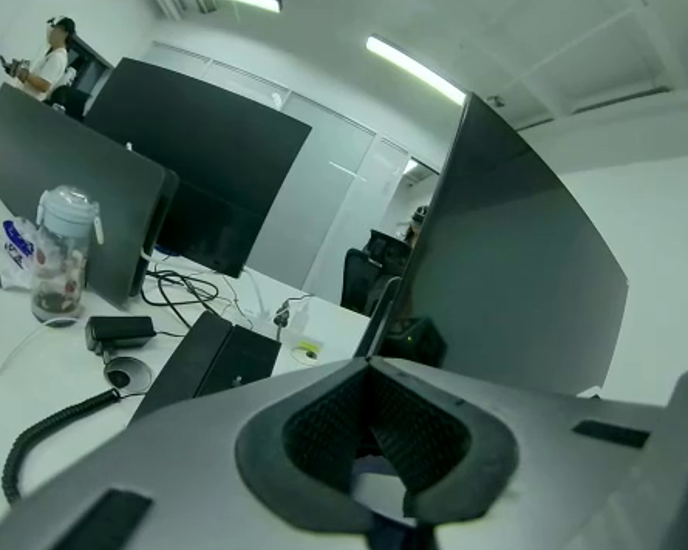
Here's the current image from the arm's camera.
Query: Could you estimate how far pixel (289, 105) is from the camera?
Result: It's about 229.7 cm away.
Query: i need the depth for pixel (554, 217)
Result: That's 21.9 cm.
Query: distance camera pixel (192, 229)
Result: 43.5 cm from the camera.
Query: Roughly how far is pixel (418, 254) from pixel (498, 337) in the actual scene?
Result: Roughly 13.7 cm.
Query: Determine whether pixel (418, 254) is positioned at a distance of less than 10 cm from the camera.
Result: no
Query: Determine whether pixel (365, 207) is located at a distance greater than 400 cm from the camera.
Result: no
